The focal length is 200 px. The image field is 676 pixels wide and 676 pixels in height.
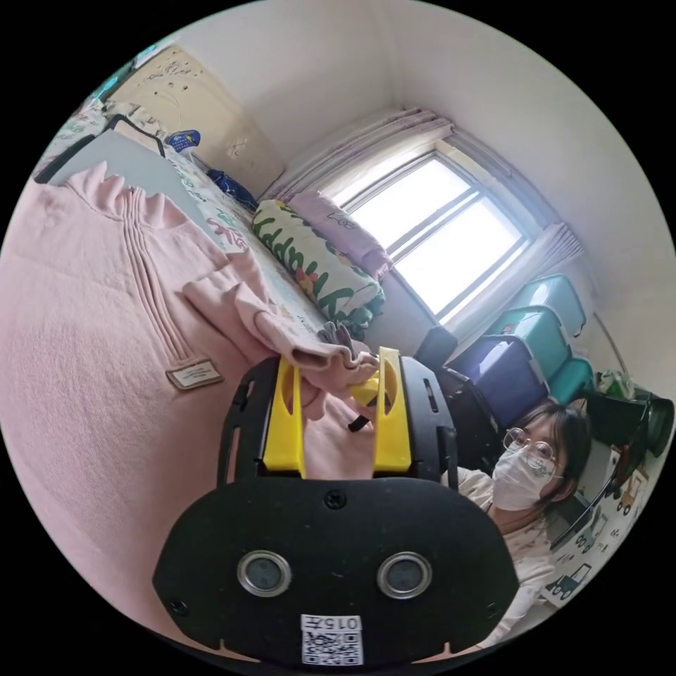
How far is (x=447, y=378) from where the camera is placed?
1.012 meters

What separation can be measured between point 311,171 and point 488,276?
201.8cm

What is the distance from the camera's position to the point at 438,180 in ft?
5.233

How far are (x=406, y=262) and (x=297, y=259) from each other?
1212mm

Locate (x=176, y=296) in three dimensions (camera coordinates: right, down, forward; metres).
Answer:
(-0.183, -0.053, 0.168)

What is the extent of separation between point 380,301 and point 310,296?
47.3 cm

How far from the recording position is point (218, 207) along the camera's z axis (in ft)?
2.286

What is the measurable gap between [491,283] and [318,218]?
4.672ft

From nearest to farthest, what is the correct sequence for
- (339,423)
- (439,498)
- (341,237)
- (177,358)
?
(439,498)
(177,358)
(339,423)
(341,237)

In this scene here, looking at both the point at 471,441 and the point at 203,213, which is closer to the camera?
the point at 203,213

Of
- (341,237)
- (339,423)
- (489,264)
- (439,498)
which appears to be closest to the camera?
(439,498)

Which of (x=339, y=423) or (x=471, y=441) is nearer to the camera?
(x=339, y=423)

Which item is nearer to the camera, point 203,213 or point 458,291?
point 203,213

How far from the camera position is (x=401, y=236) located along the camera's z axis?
171.5 centimetres

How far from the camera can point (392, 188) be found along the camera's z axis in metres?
1.727

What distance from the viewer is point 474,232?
155.8 centimetres

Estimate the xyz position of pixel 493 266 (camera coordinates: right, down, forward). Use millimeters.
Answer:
(1490, -770, 1510)

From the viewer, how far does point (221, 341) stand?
186 mm

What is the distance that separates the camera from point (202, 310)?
18.7cm

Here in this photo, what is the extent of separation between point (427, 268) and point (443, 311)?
445 millimetres

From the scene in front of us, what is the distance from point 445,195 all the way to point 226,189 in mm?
2128

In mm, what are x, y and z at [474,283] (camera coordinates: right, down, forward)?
(1262, -582, 1568)

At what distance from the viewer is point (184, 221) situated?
25.9cm
